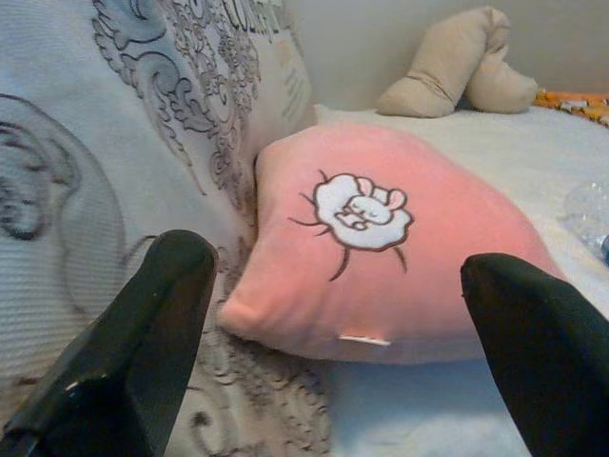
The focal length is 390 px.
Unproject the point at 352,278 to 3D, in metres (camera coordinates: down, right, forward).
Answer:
(0.029, 0.029, 0.245)

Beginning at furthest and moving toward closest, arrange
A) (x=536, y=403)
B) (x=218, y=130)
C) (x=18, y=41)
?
(x=218, y=130) > (x=18, y=41) > (x=536, y=403)

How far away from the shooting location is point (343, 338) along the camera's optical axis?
0.779 ft

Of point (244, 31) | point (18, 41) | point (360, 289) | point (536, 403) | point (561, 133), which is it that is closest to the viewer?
point (536, 403)

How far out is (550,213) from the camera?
0.571 meters

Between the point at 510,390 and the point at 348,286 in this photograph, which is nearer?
the point at 510,390

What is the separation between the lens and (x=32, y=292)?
111mm

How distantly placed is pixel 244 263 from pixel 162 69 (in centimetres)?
14.8

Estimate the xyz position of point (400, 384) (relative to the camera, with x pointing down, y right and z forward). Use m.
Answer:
(0.121, 0.075, 0.311)

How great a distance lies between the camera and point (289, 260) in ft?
0.817

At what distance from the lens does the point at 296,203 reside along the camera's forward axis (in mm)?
284

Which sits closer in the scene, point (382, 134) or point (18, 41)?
point (18, 41)

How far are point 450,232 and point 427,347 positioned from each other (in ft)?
0.265

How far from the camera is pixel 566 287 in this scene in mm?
79

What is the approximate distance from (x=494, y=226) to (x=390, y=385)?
147 millimetres

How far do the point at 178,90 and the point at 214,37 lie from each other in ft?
0.453

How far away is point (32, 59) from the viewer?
5.77 inches

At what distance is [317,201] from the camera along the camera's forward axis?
0.938 ft

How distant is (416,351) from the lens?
251mm

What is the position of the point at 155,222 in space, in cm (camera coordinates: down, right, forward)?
(-0.5, -7.4, 19.1)

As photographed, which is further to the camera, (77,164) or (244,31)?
(244,31)

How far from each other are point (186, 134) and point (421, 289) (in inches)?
7.44

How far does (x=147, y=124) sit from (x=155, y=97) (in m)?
0.032
